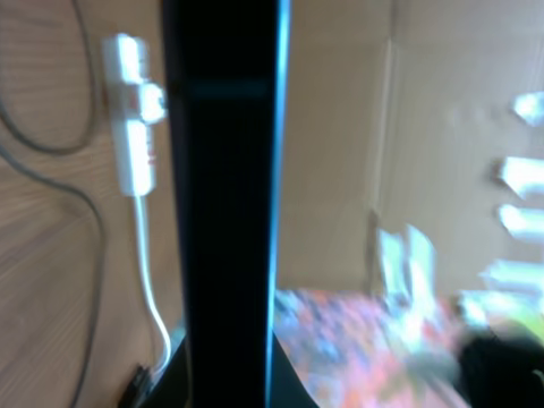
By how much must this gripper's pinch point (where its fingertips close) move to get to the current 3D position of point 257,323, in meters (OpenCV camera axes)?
(0.008, -0.015, -0.036)

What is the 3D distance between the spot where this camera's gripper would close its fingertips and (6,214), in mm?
281

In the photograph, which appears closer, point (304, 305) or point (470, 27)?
point (470, 27)

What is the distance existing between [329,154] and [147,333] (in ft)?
1.80

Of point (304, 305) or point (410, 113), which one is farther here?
point (304, 305)

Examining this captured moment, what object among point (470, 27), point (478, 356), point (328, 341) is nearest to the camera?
point (478, 356)

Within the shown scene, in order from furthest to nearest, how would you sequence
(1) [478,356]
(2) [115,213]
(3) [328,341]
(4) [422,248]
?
(3) [328,341] > (4) [422,248] > (2) [115,213] > (1) [478,356]

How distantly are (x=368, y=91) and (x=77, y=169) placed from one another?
65.6cm

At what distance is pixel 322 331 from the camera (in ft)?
3.28

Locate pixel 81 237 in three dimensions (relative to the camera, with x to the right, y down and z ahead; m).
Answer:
(-0.215, 0.038, 0.395)

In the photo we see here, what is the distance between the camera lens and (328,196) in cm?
90.2

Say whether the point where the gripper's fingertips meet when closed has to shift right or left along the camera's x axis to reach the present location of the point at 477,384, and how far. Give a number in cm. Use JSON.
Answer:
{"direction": "right", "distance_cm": 15.0}

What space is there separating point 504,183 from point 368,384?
626 mm

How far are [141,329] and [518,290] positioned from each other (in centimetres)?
89.6

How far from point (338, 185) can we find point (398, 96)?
233 mm

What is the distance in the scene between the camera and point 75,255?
385 millimetres

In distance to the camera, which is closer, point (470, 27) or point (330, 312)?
point (470, 27)

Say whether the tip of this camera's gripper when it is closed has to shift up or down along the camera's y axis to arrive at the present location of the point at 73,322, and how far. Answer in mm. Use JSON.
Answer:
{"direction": "down", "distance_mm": 97}

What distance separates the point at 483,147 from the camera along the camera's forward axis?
0.87 meters

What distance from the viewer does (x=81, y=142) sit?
390mm

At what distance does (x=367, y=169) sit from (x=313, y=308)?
38.8cm

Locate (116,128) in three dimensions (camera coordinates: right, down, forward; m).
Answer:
(-0.202, -0.098, 0.461)

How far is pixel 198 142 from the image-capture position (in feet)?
0.15

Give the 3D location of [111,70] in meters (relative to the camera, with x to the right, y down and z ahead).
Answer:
(-0.198, -0.164, 0.436)

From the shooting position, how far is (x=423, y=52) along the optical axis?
81.7cm

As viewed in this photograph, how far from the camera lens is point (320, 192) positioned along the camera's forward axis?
2.952ft

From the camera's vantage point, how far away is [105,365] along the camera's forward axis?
46.1 cm
